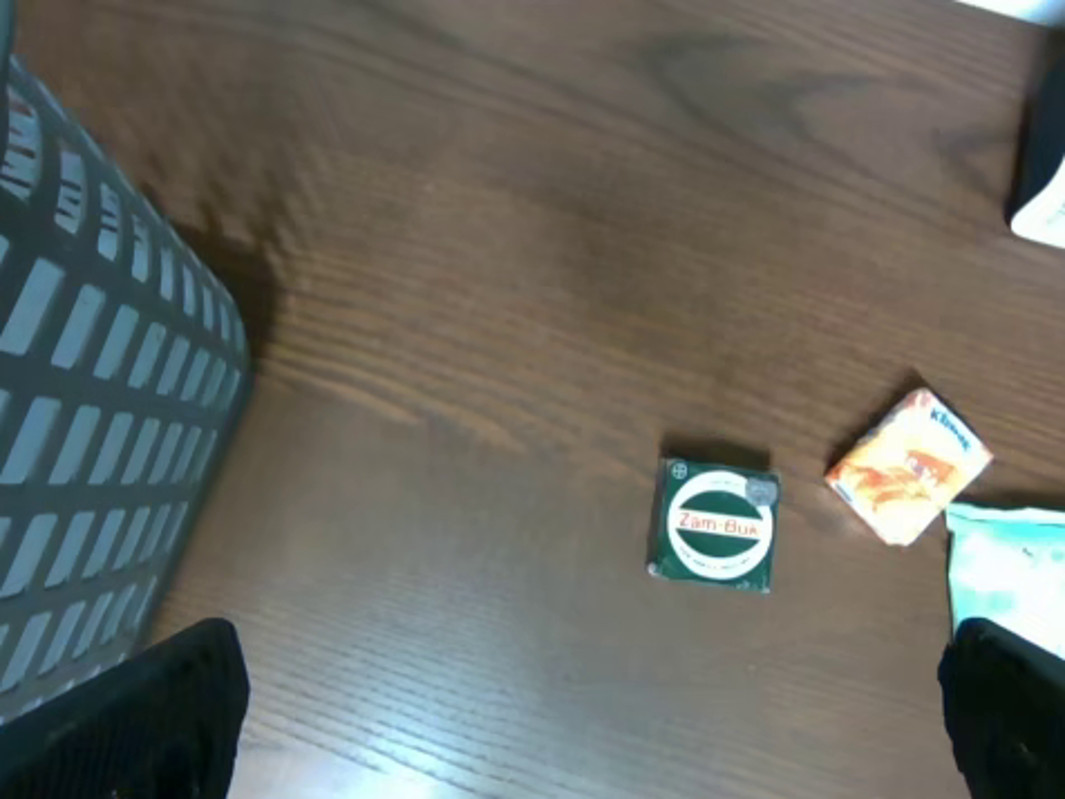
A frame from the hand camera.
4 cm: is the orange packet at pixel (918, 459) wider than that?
Yes

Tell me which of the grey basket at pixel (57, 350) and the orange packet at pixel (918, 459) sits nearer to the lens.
The grey basket

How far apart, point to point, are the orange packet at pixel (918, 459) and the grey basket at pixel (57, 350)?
About 381 mm

